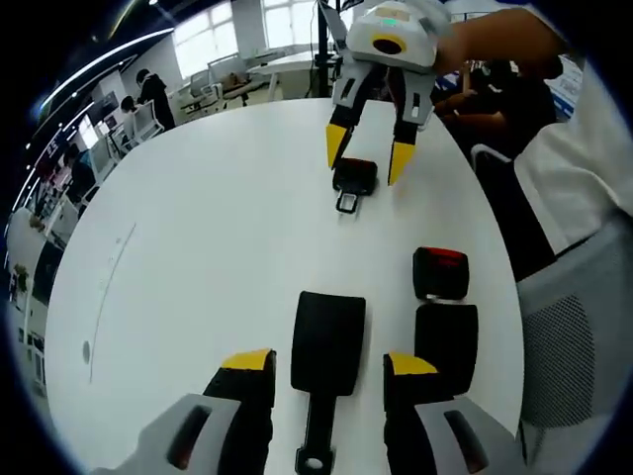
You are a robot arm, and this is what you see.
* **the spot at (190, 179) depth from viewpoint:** 28.7 cm
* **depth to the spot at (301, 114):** 40.3 cm
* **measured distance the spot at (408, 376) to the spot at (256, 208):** 22.5 cm
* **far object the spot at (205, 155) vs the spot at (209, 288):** The spot at (205, 155)
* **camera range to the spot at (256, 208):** 23.4 cm
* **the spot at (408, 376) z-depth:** 7.3 cm
